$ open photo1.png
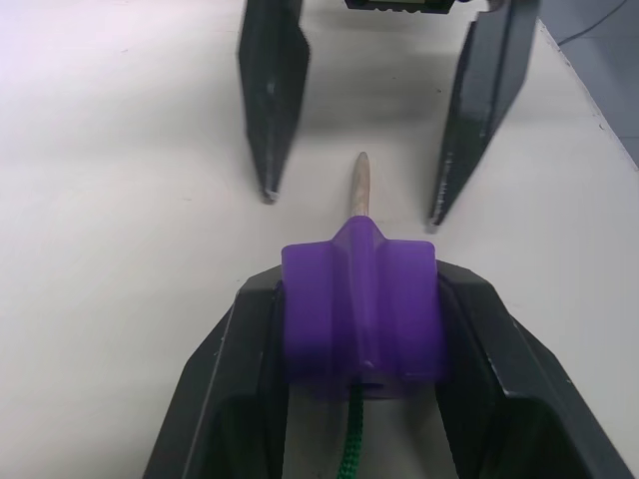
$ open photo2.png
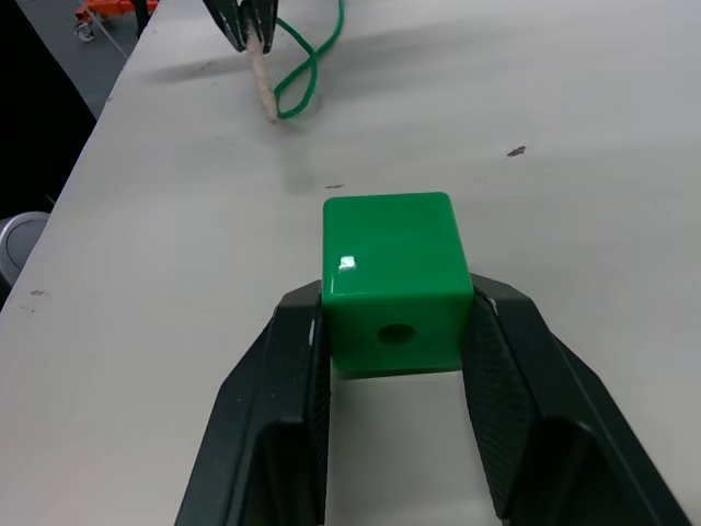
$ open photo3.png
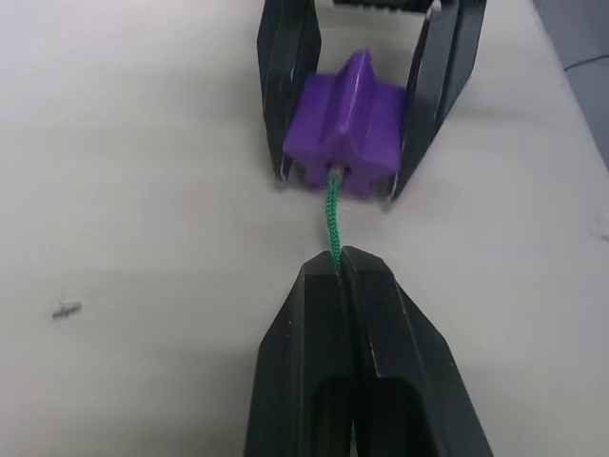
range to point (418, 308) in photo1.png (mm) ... 74
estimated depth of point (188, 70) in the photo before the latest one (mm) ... 203
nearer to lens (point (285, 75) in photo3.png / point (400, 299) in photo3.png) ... point (400, 299) in photo3.png
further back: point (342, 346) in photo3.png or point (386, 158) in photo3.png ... point (386, 158) in photo3.png
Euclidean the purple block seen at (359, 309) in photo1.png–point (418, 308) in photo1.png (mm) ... 12
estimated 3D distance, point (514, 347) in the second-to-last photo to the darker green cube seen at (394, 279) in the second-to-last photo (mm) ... 24
